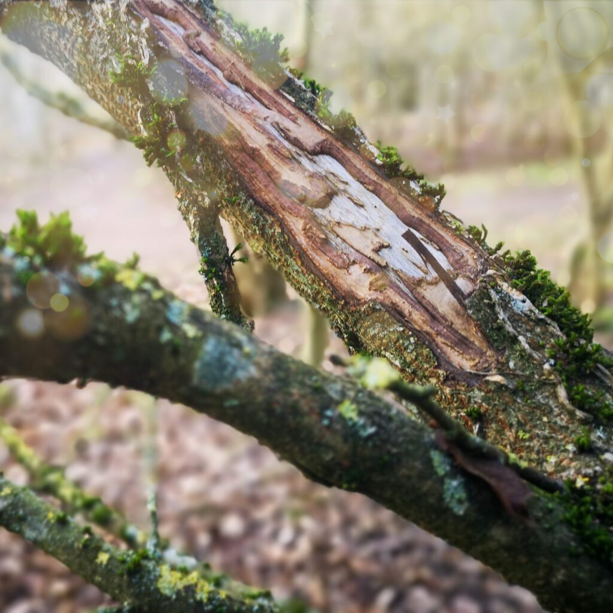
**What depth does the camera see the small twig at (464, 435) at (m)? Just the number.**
0.294

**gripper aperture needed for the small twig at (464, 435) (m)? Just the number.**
0.008

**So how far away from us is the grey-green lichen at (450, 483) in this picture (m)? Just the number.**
0.297

